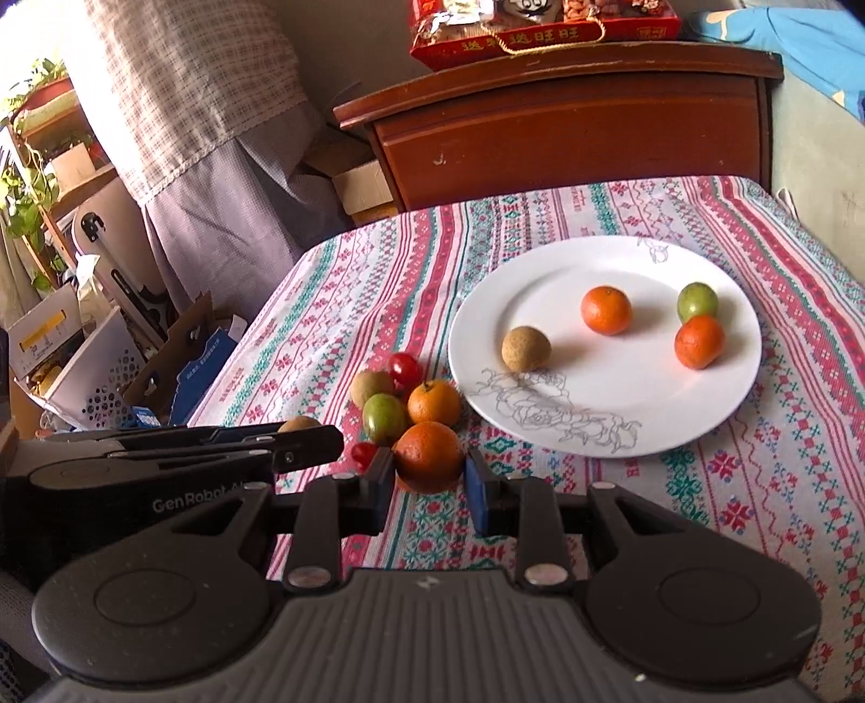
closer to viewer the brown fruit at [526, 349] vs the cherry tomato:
The brown fruit.
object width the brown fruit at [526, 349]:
2.9 cm.
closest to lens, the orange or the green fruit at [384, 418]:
The orange.
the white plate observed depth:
20.3 cm.
